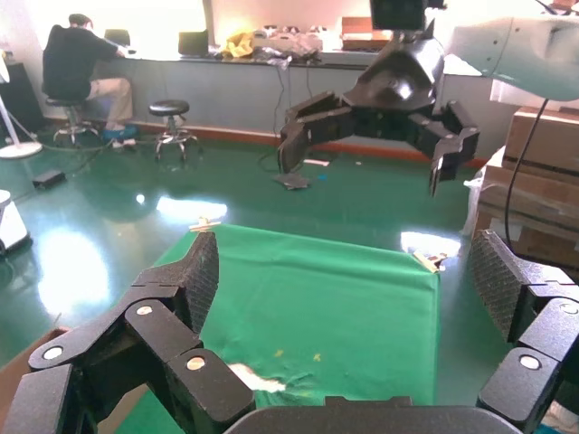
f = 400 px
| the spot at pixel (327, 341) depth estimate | 2ft |
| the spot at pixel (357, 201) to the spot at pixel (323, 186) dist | 1ft |
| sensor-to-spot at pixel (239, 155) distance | 12ft |
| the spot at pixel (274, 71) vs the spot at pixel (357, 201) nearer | the spot at pixel (357, 201) |
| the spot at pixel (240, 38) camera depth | 12ft |
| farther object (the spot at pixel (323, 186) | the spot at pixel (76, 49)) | the spot at pixel (76, 49) |
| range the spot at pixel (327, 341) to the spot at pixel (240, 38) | 12ft |
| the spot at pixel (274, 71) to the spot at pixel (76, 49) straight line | 6ft |
